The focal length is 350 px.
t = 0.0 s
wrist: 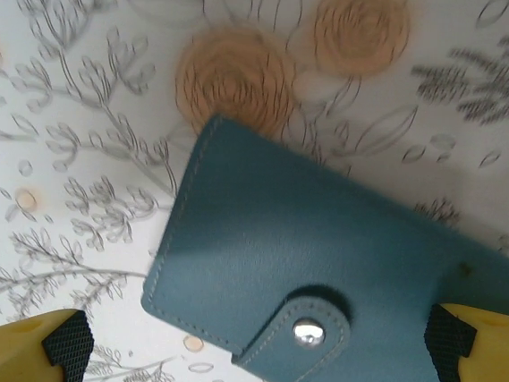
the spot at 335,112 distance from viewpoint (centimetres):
10.7
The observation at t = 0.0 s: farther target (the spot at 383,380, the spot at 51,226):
spot at 51,226
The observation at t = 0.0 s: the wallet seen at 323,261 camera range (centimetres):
10.7
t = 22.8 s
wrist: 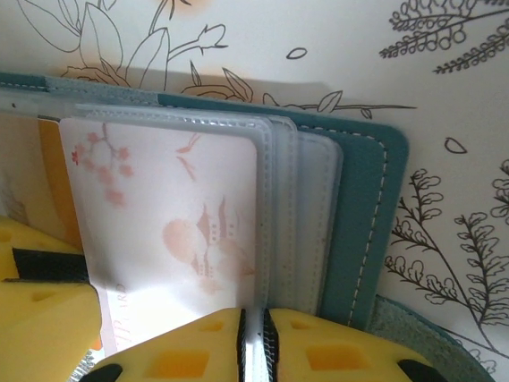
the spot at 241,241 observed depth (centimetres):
8.4
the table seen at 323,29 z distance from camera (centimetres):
6.9
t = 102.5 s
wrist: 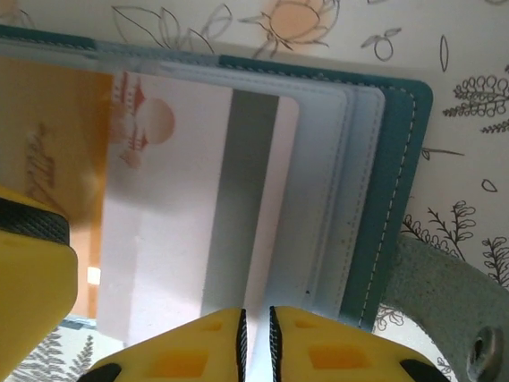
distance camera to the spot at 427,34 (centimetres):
8.7
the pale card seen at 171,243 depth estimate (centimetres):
10.5
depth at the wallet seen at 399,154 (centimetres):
8.8
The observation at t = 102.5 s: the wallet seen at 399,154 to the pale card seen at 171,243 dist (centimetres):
6.9
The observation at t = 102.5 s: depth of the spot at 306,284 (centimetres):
9.8
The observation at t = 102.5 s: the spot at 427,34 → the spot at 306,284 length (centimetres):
7.3
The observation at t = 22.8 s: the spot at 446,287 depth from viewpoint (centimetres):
7.6
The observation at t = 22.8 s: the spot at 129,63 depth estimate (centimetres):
9.0
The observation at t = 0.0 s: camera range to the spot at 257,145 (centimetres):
10.3
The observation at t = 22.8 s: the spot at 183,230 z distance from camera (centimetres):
8.8
